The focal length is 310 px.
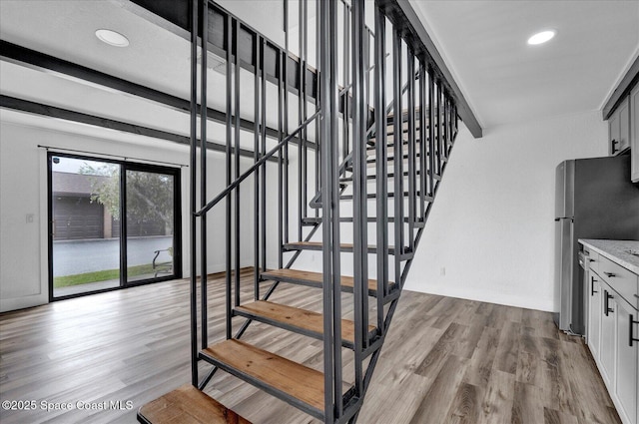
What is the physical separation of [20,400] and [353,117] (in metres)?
2.74

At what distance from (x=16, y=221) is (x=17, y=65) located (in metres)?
2.52

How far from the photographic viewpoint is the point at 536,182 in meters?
3.73

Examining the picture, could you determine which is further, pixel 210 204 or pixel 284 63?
pixel 284 63

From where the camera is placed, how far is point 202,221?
5.52 ft

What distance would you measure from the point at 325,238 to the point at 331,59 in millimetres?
677

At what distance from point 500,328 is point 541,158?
6.90 ft

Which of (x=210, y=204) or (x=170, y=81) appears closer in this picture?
(x=210, y=204)

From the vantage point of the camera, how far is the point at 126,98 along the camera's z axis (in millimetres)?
3307

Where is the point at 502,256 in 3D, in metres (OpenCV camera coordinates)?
(2.34, 0.57, 3.92)

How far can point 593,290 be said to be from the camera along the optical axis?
90.7 inches

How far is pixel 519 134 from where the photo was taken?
12.6 feet

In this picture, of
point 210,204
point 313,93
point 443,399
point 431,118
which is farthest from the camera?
point 313,93

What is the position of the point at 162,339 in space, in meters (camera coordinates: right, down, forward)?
(-1.51, 1.22, 2.94)

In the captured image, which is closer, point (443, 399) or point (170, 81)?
point (443, 399)

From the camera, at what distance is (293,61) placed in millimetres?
2512

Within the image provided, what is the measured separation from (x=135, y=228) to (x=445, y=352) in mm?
5041

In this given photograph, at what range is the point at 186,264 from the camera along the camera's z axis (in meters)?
5.88

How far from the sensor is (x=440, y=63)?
2230 millimetres

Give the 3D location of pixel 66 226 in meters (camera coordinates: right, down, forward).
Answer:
(-3.76, 0.22, 4.57)

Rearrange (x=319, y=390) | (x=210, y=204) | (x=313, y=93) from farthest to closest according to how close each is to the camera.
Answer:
(x=313, y=93), (x=210, y=204), (x=319, y=390)

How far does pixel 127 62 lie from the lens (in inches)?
104

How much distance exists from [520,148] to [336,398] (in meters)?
3.91
